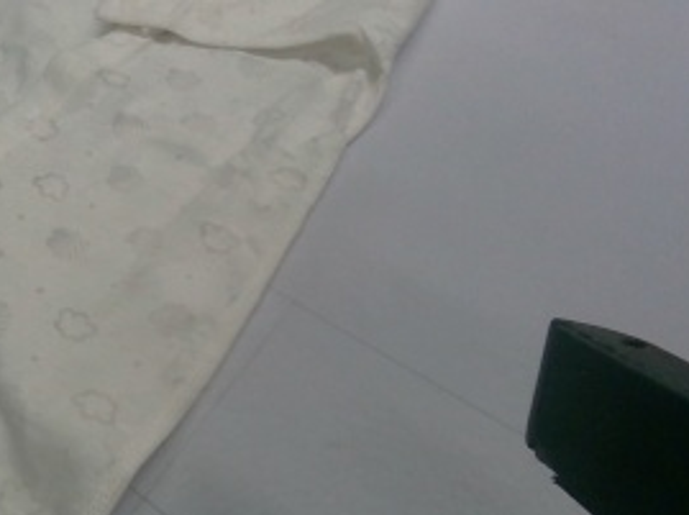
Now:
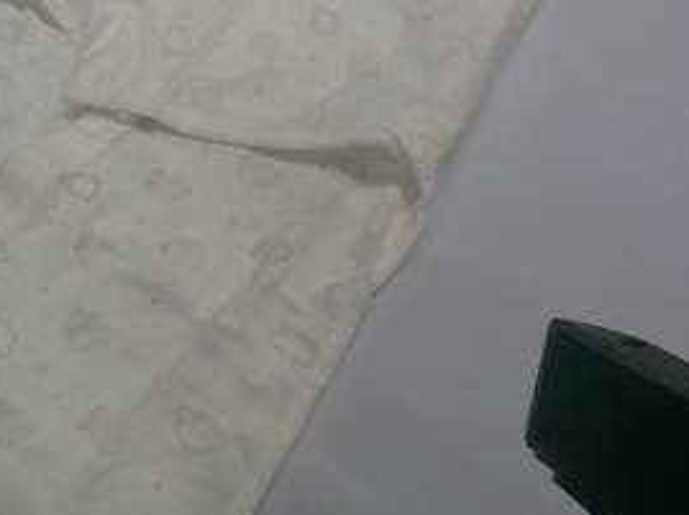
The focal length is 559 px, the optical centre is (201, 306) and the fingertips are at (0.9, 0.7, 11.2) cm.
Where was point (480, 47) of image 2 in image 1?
out of view
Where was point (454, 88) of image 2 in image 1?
out of view
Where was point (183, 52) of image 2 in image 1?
out of view
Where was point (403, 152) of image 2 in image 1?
[366, 39]
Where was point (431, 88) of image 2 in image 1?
out of view
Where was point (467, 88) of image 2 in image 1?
out of view
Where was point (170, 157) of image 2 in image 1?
[183, 60]
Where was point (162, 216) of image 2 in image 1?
[180, 100]
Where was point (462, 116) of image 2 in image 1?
[411, 18]
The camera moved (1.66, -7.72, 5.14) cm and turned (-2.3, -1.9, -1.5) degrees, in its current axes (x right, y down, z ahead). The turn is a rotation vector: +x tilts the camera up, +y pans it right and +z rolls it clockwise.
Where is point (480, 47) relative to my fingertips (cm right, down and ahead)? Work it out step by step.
Match in image 1: out of view, so can't triangulate
Depth by eye ≈ 22.9 cm
Right of the camera ≈ 11.6 cm
Down from the camera ≈ -10.7 cm
Offset = (right, down, depth) - fingertips = (11.6, -10.7, 22.9) - (0.9, 0.7, 11.2) = (10.7, -11.4, 11.7) cm
Between the fingers? no
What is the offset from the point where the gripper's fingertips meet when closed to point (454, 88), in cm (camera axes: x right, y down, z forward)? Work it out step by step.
Match in image 1: out of view, so can't triangulate
Depth by eye ≈ 21.9 cm
Right of the camera = (x - centre x) · depth / focal length = (454 - 201) · 21.9 / 559 = 9.9 cm
Down from the camera = (y - centre y) · depth / focal length = (88 - 306) · 21.9 / 559 = -8.5 cm
Offset = (right, down, depth) - fingertips = (9.9, -8.5, 21.9) - (0.9, 0.7, 11.2) = (9.0, -9.2, 10.7) cm
Between the fingers? no
